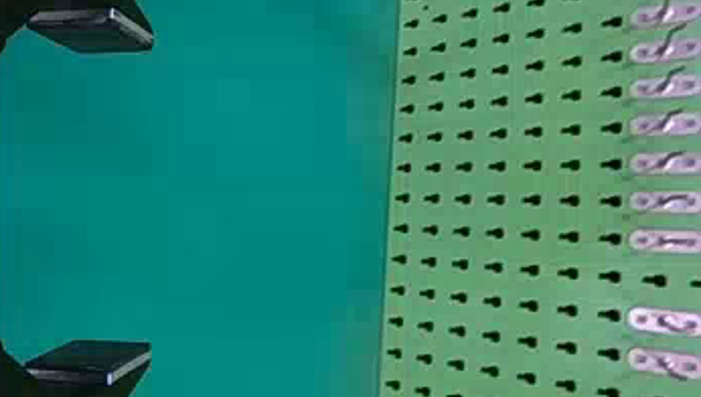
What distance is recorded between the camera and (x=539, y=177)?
625mm

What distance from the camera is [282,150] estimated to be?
20.41 inches

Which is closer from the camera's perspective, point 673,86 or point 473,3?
point 673,86

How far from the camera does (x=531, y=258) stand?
2.037 ft

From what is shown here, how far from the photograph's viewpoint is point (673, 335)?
0.53 meters

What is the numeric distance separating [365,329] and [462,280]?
16.8 cm

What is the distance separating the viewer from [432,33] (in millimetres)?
729

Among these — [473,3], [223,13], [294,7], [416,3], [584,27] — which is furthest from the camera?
[416,3]

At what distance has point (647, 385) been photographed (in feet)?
1.77

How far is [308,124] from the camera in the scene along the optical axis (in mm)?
553

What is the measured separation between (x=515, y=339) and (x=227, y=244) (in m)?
0.43

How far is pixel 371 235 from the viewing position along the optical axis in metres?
0.69

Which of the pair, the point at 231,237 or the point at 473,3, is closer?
the point at 231,237

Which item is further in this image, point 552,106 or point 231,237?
point 552,106

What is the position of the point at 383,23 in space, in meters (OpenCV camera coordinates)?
(0.055, -0.287, 0.713)

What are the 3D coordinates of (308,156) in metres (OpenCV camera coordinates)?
(-0.052, -0.052, 0.553)

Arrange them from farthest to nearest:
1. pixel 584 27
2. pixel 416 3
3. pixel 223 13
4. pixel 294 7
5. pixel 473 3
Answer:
1. pixel 416 3
2. pixel 473 3
3. pixel 584 27
4. pixel 294 7
5. pixel 223 13

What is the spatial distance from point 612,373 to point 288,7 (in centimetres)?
61.8

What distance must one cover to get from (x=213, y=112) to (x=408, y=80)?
40.6 centimetres

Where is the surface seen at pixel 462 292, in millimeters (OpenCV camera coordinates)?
(171, 143, 663)

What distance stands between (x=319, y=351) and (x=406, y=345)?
0.576ft

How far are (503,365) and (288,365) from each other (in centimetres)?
31.0

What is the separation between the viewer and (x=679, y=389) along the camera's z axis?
0.52 m
